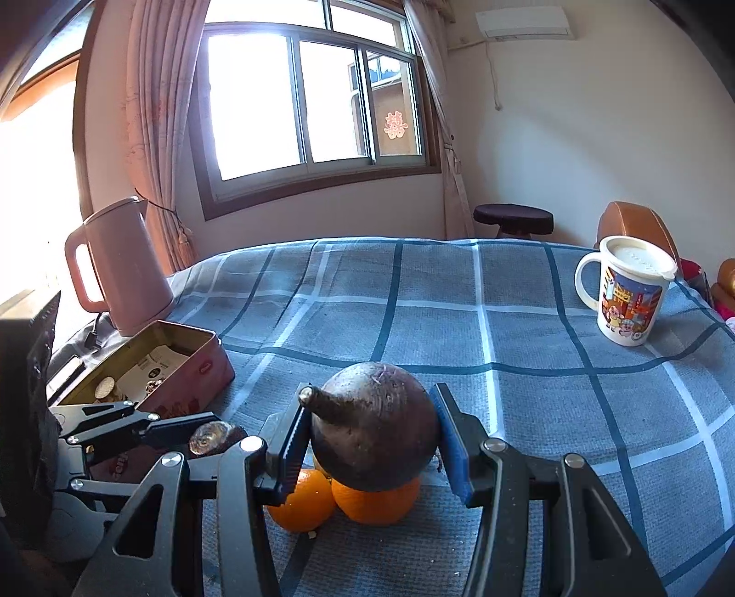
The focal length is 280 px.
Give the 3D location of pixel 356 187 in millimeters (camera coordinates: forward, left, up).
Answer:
(1554, 84, 766)

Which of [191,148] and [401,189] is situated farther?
[401,189]

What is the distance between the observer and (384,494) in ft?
0.380

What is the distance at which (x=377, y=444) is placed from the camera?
0.080 meters

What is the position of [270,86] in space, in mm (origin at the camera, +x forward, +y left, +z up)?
(1037, 524, 1203)

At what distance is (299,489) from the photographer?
4.80 inches

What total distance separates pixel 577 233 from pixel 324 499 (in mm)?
2462

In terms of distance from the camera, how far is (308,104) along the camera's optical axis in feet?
4.041

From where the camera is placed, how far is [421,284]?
0.339m

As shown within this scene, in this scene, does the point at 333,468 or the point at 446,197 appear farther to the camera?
the point at 446,197

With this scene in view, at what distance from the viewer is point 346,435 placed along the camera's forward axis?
84 millimetres

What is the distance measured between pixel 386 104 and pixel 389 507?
2.295 m

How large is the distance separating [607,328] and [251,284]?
47.8 cm

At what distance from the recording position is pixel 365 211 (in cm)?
165.5

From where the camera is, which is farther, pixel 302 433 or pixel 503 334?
pixel 503 334

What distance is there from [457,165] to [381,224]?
95.0cm

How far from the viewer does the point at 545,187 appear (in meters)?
1.772

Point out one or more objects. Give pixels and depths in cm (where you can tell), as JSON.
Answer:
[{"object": "lidded cartoon mug", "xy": [627, 294]}, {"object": "pink kettle", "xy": [117, 267]}, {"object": "tin", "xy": [184, 368], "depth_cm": 19.7}, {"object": "table", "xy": [414, 299], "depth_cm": 32.9}, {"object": "stub", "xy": [375, 427], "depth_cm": 8.2}]
